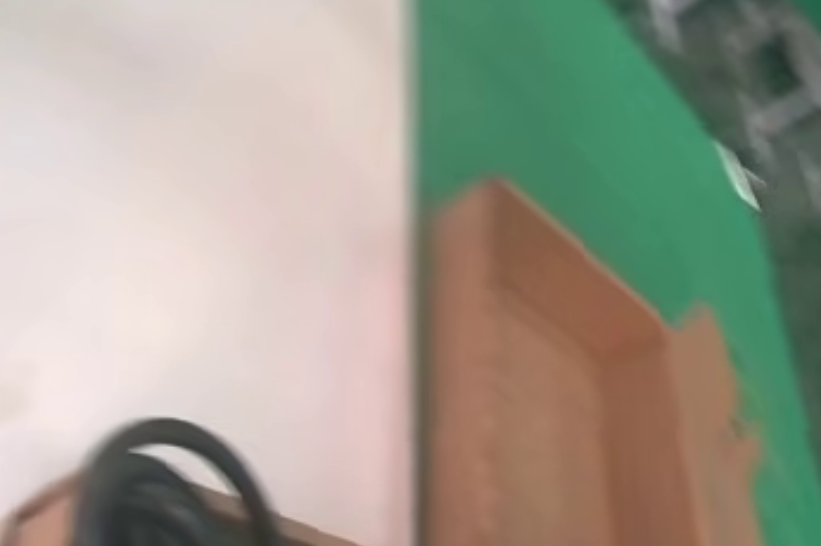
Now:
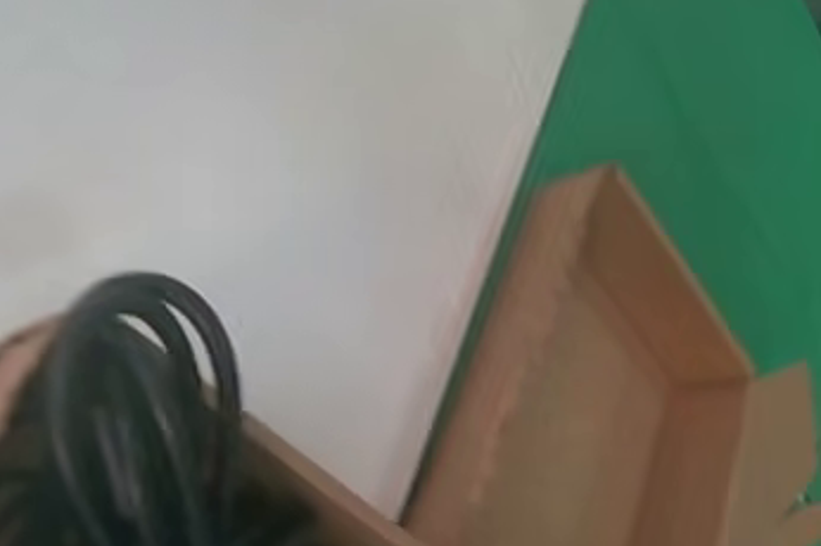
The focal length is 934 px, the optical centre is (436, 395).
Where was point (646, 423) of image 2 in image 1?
[586, 403]
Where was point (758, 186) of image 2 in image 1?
[602, 153]
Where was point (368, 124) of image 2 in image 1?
[263, 199]
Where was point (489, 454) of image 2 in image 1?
[485, 478]
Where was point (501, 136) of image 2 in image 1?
[380, 174]
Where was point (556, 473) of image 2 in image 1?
[530, 476]
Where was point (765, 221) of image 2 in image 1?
[619, 184]
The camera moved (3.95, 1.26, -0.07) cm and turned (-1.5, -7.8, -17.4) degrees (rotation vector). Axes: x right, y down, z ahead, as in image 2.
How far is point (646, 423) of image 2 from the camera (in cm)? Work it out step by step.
Match in image 1: (586, 403)
Lens distortion: small
Corrected for the turn = (586, 403) rotated by (1.5, 7.8, 17.4) degrees = (712, 444)
Disparity in x = 712 - 646 = 66 px
Pixels from centre = 712 - 436 = 276 px
Depth = (focal length · move right - pixels from centre · move ahead) / disparity = (934 · 3.95 - 276 · (-0.07)) / 66 = (3689.3 - (-19.32)) / 66 = 3708.62 / 66 = 56.2 cm
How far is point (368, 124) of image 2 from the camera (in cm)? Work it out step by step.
Match in image 1: (263, 199)
Lens distortion: small
Corrected for the turn = (263, 199) rotated by (1.5, 7.8, 17.4) degrees = (459, 152)
Disparity in x = 459 - 368 = 91 px
Pixels from centre = 459 - 436 = 23 px
Depth = (focal length · move right - pixels from centre · move ahead) / disparity = (934 · 3.95 - 23 · (-0.07)) / 91 = (3689.3 - (-1.61)) / 91 = 3690.91 / 91 = 40.6 cm
